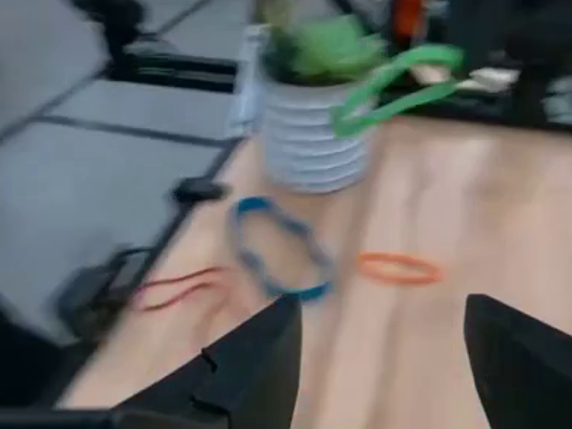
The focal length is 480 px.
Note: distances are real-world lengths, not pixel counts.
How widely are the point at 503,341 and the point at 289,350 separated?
3.9 cm

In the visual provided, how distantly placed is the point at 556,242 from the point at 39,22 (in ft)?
12.598

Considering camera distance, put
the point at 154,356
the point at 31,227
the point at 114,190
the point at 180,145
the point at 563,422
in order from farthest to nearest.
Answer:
the point at 180,145 → the point at 114,190 → the point at 31,227 → the point at 154,356 → the point at 563,422

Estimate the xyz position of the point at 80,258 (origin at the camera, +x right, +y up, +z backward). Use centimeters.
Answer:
(-68.9, -15.1, -168.2)

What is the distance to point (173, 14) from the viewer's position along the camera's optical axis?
330.6 centimetres

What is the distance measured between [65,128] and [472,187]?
224.8 centimetres

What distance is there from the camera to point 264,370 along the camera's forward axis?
2.87 inches

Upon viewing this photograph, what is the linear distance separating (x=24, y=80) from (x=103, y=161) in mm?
1053

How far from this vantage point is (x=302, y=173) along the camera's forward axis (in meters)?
0.515

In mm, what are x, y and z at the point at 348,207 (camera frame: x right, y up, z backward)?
(69, 8, -514)

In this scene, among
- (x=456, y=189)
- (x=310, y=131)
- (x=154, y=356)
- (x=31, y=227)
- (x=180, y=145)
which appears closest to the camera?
(x=154, y=356)

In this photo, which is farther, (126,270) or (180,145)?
(180,145)

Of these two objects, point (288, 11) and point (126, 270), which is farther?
point (288, 11)

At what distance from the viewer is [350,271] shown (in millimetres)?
441

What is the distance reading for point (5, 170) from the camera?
2122 mm

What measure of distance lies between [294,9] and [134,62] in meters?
0.355

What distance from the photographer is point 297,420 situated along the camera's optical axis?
33.5cm

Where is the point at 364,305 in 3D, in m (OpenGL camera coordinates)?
(0.069, -0.080, -0.409)

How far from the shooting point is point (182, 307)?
0.422m

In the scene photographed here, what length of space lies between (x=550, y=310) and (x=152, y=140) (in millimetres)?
2087

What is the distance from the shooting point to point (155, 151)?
2.192 meters

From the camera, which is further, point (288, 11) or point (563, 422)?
point (288, 11)

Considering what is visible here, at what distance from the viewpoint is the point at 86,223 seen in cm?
182.5
